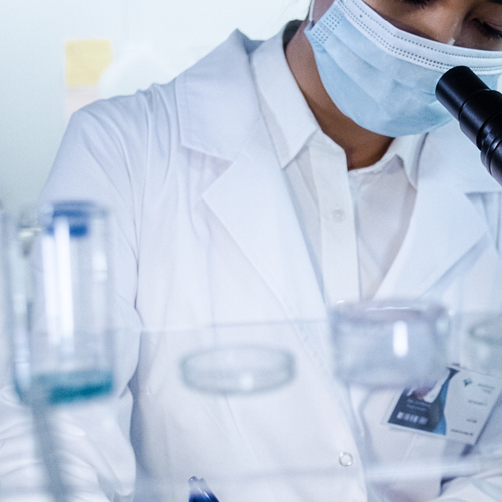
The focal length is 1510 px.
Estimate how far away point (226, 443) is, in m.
1.07
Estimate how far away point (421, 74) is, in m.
1.04
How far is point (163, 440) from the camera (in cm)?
108.0
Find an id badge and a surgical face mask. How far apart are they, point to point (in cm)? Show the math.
Id badge: pixel (448, 407), depth ≈ 97.9 cm
Surgical face mask: pixel (390, 69), depth ≈ 104.5 cm
Offset across the image ≈ 23.1 cm
Depth offset = 104.5 - 97.9 = 6.6 cm
Straight-line distance = sqrt(offset across the image^2 + depth offset^2) = sqrt(23.1^2 + 6.6^2) = 24.0 cm
